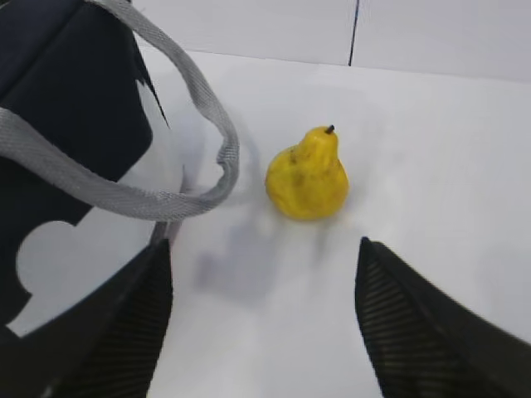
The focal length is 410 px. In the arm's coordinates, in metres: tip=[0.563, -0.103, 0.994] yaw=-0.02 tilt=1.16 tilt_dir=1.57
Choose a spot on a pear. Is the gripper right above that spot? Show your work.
Pear: pixel (309, 176)
Spot straight below the gripper: below the picture
Gap right in the picture ~ 0.035 m
Gap up in the picture ~ 0.167 m
Picture right, in the arm's axes = (cos(yaw), sin(yaw)) = (cos(-0.02), sin(-0.02)) = (1.000, -0.020)
Picture up, in the arm's axes = (-sin(yaw), cos(yaw)) = (0.020, 1.000)
Move = gap right * picture right + gap up * picture up = 0.035 * (1.000, -0.020) + 0.167 * (0.020, 1.000) = (0.038, 0.166) m
Target = tip + move = (0.563, -0.103) + (0.038, 0.166) = (0.601, 0.063) m
Distance to move = sqrt(0.038**2 + 0.166**2) = 0.170 m
Lined up (within 0.02 m)? 0.170 >= 0.02, so no
